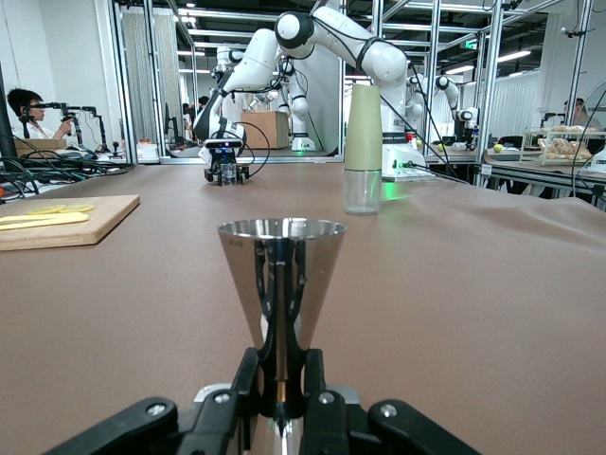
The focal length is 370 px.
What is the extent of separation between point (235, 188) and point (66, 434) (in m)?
0.883

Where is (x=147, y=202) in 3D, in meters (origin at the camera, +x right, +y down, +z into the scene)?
(-0.363, -0.067, 0.833)

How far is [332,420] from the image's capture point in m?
0.104

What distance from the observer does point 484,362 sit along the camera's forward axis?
24.4 centimetres

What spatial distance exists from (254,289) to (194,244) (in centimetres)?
42.4

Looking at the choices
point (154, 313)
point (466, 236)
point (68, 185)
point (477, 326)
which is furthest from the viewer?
point (68, 185)

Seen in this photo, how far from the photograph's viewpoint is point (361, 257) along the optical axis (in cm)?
45.8

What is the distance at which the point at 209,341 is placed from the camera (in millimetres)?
271

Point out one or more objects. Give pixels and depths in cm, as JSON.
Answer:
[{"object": "steel cone-shaped jigger", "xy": [281, 265], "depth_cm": 10.9}]

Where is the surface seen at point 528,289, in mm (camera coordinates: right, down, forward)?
(219, 57, 359)

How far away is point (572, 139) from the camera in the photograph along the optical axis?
1.784m

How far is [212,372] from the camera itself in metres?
0.236

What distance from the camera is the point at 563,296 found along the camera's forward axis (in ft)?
1.130

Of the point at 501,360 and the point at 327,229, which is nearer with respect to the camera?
the point at 327,229

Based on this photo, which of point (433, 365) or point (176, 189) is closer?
point (433, 365)

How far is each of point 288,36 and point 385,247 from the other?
2.588 ft

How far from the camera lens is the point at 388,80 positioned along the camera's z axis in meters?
1.064

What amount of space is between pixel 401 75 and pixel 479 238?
0.655 meters
